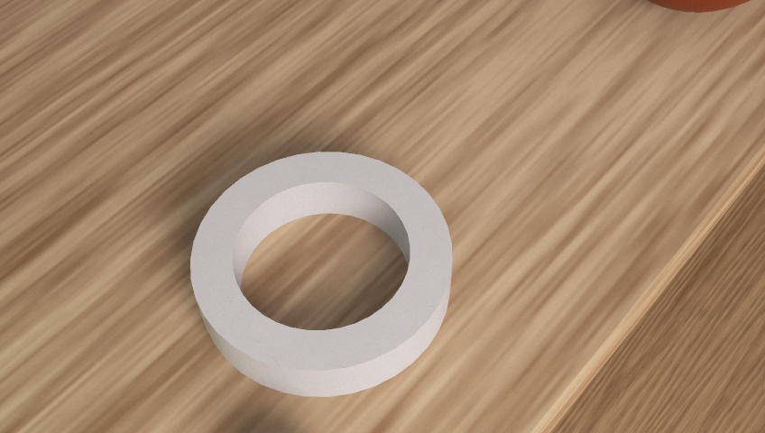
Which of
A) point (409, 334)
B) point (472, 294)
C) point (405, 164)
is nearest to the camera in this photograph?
point (409, 334)

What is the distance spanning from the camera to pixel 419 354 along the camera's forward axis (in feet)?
1.26

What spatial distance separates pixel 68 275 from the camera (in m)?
0.41

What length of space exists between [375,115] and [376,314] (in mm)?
133

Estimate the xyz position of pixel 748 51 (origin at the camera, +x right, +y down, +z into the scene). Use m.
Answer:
(0.196, -0.088, 0.488)

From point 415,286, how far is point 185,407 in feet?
0.35

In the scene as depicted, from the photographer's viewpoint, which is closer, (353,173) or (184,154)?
(353,173)

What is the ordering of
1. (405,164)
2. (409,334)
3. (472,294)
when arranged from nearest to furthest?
1. (409,334)
2. (472,294)
3. (405,164)

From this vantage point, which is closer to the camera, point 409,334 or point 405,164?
point 409,334

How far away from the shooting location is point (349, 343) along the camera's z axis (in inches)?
14.27

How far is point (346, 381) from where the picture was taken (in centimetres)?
36.6

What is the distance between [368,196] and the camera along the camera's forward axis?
16.14 inches

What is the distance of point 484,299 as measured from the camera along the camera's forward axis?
40.1cm

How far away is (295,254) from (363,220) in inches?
1.42

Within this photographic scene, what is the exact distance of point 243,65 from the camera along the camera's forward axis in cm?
48.9

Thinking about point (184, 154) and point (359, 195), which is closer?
point (359, 195)

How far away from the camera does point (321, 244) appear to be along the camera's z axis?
0.42 metres

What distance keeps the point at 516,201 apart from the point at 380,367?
0.11m

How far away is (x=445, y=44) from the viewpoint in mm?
496

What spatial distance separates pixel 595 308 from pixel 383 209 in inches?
4.05

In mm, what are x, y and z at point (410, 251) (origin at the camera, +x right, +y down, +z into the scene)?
(12, 15, 388)

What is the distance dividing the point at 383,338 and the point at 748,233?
3.133 ft

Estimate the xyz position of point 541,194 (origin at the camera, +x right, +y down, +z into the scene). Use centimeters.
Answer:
(7.6, -1.1, 43.4)
